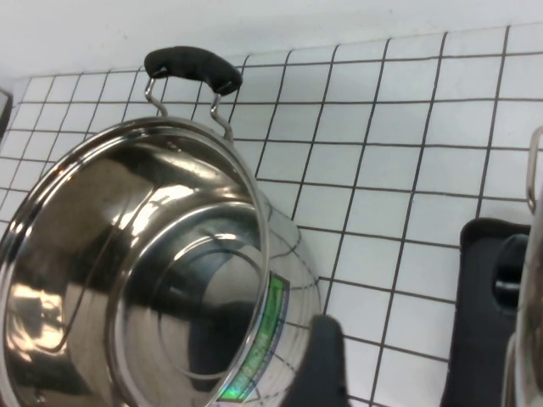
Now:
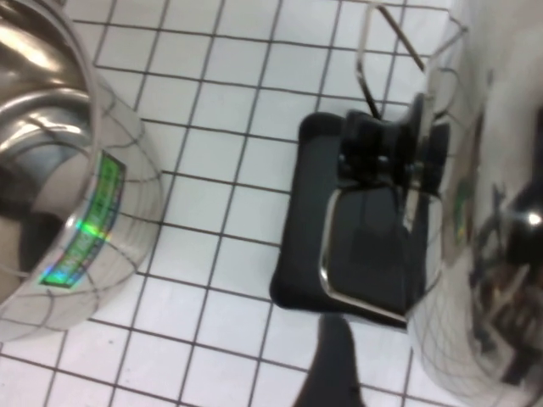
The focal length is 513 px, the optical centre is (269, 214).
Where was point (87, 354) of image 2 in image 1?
out of view
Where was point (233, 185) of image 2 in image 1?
[392, 292]
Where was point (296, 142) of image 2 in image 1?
[458, 247]
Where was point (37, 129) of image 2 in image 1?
[208, 238]
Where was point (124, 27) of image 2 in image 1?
[280, 142]
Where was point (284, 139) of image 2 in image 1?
[444, 244]
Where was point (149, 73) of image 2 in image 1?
[305, 183]
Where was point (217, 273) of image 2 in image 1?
[380, 388]
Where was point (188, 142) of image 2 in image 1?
[343, 248]
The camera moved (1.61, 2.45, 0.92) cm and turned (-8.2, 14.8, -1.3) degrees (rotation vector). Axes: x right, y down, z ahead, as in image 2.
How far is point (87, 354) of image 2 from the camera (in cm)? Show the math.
Match in image 1: out of view, so can't triangulate
Estimated depth ≈ 37.9 cm
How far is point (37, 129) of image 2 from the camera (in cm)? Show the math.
Match in image 1: (208, 238)
Lens distortion: small
Without the rotation = (208, 238) rotated by (8.2, -14.8, 1.3) degrees = (66, 160)
Shift in y = 160 - 129 = 31 px
Pixels from centre = 160 - 214 = -54 px
Depth = (focal length · move down - pixels from centre · move ahead) / shift = (513 · 2.45 - (-54) · 0.92) / 31 = (1256.85 - (-49.68)) / 31 = 1306.53 / 31 = 42.1 cm
